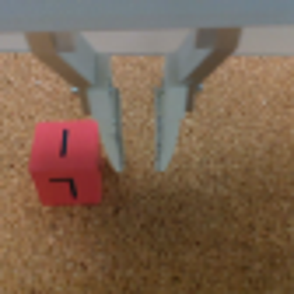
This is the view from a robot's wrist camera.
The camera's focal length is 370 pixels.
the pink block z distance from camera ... 19.3 centimetres
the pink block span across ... 3.6 centimetres
